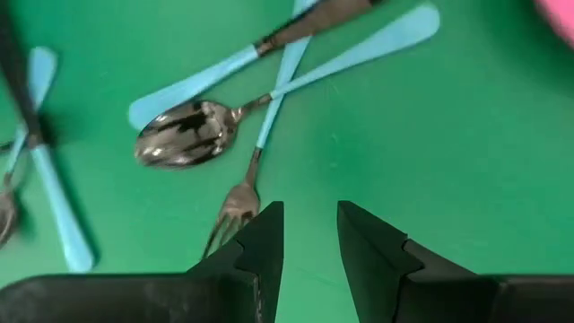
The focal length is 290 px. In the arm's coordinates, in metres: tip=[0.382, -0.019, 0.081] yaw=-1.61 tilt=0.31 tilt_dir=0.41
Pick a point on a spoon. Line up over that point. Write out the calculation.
Spoon: pixel (188, 135)
Going straight down, the gripper lands at: (322, 184)
Offset right in the image ≈ -0.081 m
Offset up in the image ≈ 0.032 m
Image right, in the arm's axes = (cos(yaw), sin(yaw)) = (cos(-1.61), sin(-1.61)) = (-0.039, -0.999)
Image up, in the arm's axes = (-sin(yaw), cos(yaw)) = (0.999, -0.039)
Move = offset right × image right + offset up × image up = -0.081 × (-0.039, -0.999) + 0.032 × (0.999, -0.039) = (0.035, 0.080) m
Target = tip + move = (0.382, -0.019) + (0.035, 0.080) = (0.417, 0.061) m
Distance to move = √(0.035² + 0.080²) = 0.087 m
Lined up before moving (within 0.02 m)? 0.087 ≥ 0.02, so no
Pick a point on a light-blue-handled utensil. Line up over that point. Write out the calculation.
Light-blue-handled utensil: pixel (158, 99)
Going straight down, the gripper lands at: (322, 184)
Offset right in the image ≈ -0.111 m
Offset up in the image ≈ 0.057 m
Image right, in the arm's axes = (cos(yaw), sin(yaw)) = (cos(-1.61), sin(-1.61)) = (-0.039, -0.999)
Image up, in the arm's axes = (-sin(yaw), cos(yaw)) = (0.999, -0.039)
Move = offset right × image right + offset up × image up = -0.111 × (-0.039, -0.999) + 0.057 × (0.999, -0.039) = (0.061, 0.109) m
Target = tip + move = (0.382, -0.019) + (0.061, 0.109) = (0.443, 0.090) m
Distance to move = √(0.061² + 0.109²) = 0.125 m
Lined up before moving (within 0.02 m)? 0.125 ≥ 0.02, so no
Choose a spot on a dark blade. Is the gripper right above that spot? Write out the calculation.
Dark blade: pixel (14, 57)
Going straight down, the gripper lands at: (322, 184)
Offset right in the image ≈ -0.223 m
Offset up in the image ≈ 0.089 m
Image right, in the arm's axes = (cos(yaw), sin(yaw)) = (cos(-1.61), sin(-1.61)) = (-0.039, -0.999)
Image up, in the arm's axes = (-sin(yaw), cos(yaw)) = (0.999, -0.039)
Move = offset right × image right + offset up × image up = -0.223 × (-0.039, -0.999) + 0.089 × (0.999, -0.039) = (0.098, 0.219) m
Target = tip + move = (0.382, -0.019) + (0.098, 0.219) = (0.480, 0.200) m
Distance to move = √(0.098² + 0.219²) = 0.240 m
Lined up (within 0.02 m)? 0.240 ≥ 0.02, so no
